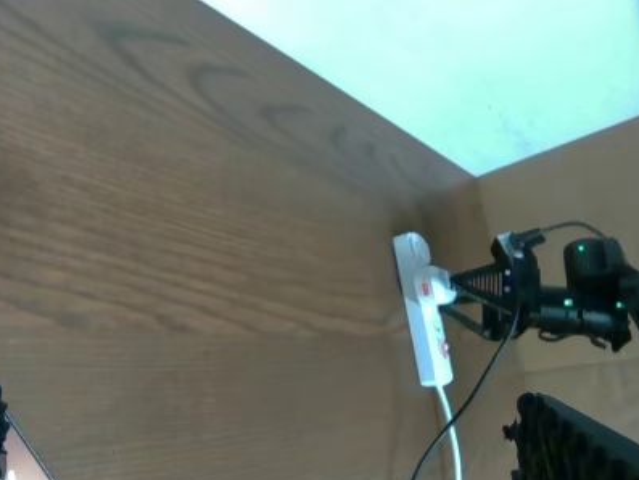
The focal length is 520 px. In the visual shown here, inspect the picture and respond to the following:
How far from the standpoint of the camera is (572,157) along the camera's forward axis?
105.9 cm

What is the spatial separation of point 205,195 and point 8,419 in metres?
0.25

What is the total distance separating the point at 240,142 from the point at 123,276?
214 millimetres

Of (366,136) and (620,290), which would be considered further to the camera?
(366,136)

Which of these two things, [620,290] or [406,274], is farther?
[406,274]

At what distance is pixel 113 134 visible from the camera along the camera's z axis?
1.319 ft

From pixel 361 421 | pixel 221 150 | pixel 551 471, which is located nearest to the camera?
pixel 551 471

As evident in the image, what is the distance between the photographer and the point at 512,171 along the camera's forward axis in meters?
1.12

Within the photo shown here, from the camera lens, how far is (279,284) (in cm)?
52.1

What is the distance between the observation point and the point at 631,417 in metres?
0.94

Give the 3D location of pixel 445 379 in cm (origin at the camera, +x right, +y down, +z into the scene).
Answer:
(16.4, 18.4, 70.9)

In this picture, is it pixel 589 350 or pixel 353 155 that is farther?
pixel 589 350

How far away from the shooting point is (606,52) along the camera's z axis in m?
0.80

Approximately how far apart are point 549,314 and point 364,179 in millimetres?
288

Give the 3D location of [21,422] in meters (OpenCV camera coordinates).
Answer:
(-0.174, 0.107, 0.289)

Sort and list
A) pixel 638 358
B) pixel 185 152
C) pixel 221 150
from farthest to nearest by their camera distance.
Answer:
pixel 638 358 → pixel 221 150 → pixel 185 152

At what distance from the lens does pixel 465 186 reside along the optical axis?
1104 mm

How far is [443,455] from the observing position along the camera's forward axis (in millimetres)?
696

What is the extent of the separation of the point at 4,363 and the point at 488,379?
2.573ft

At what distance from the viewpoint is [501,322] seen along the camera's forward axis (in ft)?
2.24

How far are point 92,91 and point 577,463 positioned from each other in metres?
0.41

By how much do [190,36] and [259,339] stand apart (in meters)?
0.31

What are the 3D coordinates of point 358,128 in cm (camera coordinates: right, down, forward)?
(5.4, -16.3, 76.9)
